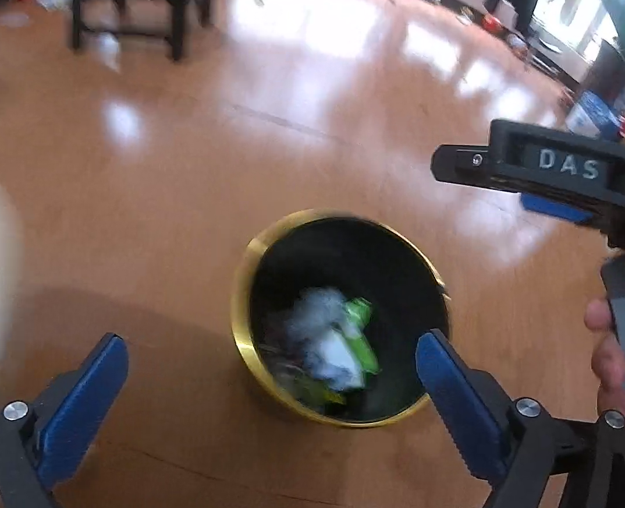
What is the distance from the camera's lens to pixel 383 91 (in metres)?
1.134

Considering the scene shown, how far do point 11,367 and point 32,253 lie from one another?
8.90 inches

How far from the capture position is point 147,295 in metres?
0.568

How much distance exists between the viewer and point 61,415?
0.063 m

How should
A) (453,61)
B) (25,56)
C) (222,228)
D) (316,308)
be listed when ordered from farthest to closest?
(453,61) → (25,56) → (222,228) → (316,308)

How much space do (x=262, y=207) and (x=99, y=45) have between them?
2.829 feet

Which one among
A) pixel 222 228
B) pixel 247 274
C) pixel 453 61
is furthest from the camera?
pixel 453 61

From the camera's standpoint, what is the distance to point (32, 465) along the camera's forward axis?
46mm

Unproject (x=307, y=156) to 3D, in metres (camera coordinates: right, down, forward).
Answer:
(-0.009, -0.236, 0.851)

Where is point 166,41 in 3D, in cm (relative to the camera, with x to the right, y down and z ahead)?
(-47.5, -71.5, 97.8)

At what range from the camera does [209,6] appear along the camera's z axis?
1050 mm

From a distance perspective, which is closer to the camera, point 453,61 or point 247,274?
point 247,274

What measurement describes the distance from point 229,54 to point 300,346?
0.955 meters

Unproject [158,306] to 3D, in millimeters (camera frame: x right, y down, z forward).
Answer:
(-259, 92, 566)

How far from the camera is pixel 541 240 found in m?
0.988

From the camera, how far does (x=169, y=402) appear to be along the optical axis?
49.4 centimetres

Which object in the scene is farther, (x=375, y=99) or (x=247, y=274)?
(x=375, y=99)

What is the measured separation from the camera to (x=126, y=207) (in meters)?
0.640

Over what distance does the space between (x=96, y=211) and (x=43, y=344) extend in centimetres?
28.7

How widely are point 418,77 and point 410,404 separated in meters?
1.327

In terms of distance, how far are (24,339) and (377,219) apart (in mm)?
760

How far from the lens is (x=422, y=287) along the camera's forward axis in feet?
1.450

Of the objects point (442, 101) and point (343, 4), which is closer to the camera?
point (442, 101)
